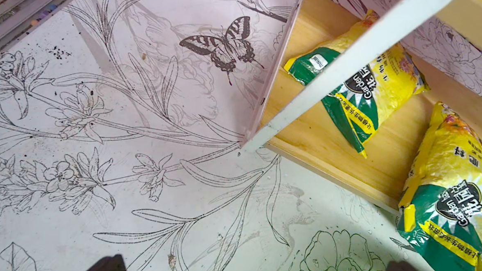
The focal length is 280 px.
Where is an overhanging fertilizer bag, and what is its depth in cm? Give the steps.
Position in the image: (451, 205)
Edges: (435, 270), (472, 130)
Apparent size = √((472 − 435)² + (270 − 130)²) = 145 px
True size ≈ 13.0 cm
Depth = focal length × true size / apparent size = 280 × 13.0 / 145 = 25.1 cm
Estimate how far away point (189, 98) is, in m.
0.265
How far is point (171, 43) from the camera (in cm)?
27.8
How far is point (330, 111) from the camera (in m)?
0.264
